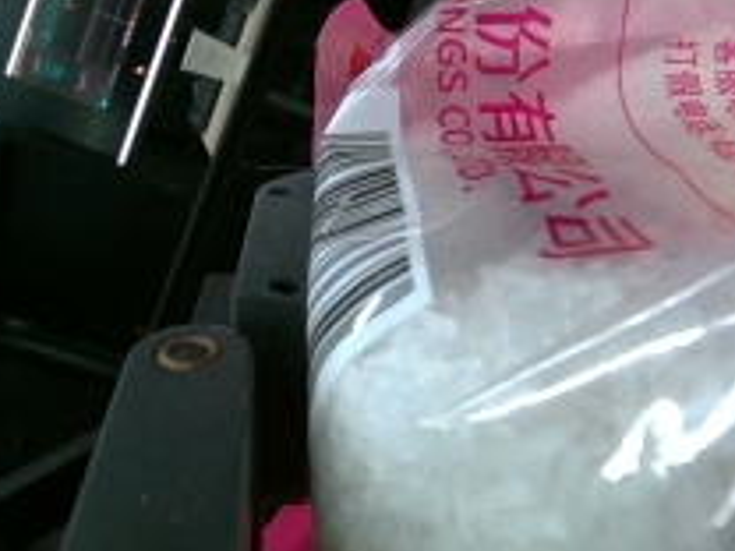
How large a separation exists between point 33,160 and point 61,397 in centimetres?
57.6

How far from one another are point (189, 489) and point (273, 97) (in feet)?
5.867

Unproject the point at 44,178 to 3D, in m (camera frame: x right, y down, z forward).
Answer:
(-0.773, -0.233, 1.807)

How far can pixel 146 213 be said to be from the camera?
1.830 m

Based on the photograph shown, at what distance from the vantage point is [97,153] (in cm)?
174.8

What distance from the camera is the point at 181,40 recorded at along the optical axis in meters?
1.726

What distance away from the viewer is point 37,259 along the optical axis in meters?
1.932

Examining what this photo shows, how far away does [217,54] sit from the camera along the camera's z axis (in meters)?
1.400

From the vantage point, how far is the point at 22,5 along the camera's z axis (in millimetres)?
1635

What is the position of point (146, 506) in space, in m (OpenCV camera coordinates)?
(-0.017, 0.017, 0.058)

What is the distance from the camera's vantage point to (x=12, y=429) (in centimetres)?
160.2

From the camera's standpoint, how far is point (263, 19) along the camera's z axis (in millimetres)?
1271

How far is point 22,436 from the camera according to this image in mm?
1609

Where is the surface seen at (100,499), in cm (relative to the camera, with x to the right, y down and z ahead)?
(-2.0, 1.7, 5.9)

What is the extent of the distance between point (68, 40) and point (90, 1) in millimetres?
98
